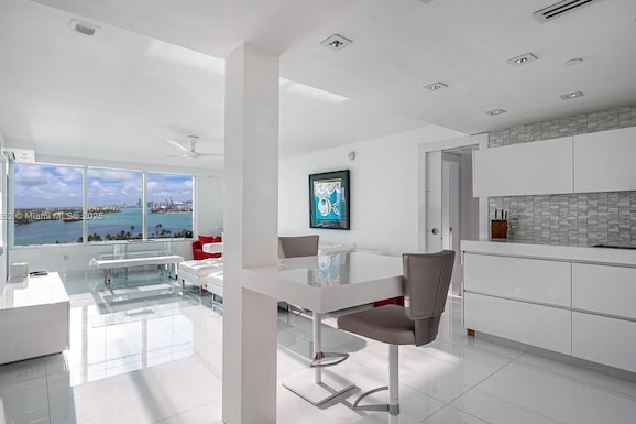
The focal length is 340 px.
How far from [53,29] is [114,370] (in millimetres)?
2612

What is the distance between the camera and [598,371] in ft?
9.49

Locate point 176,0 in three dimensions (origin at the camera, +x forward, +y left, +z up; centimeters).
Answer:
(169, 69, 103)

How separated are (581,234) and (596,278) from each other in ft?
3.07

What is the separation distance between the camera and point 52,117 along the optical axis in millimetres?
4425

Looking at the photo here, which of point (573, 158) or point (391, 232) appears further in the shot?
point (391, 232)

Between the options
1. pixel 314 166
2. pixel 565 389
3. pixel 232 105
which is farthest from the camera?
pixel 314 166

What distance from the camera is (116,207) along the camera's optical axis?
823 cm

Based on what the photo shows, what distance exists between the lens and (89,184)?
7.82 metres

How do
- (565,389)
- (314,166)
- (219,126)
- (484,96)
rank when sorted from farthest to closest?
(314,166) > (219,126) > (484,96) > (565,389)

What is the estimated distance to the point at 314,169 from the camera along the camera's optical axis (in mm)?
7165

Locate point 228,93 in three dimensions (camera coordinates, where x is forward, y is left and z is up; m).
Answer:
(2.19, 0.57, 0.75)

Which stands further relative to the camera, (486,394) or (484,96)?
(484,96)

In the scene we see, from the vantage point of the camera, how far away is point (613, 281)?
2745 millimetres

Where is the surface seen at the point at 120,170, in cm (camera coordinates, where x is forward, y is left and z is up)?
(815, 469, 99)

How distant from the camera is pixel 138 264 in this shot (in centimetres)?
603

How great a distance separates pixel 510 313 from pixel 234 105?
3.12 meters

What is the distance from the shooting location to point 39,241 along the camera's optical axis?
7.22 meters

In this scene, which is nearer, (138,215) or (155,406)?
(155,406)

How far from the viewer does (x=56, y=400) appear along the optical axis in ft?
7.80

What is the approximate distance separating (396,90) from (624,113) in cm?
228

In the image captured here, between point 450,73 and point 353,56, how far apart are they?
81 centimetres

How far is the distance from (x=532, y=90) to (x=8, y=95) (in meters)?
5.11
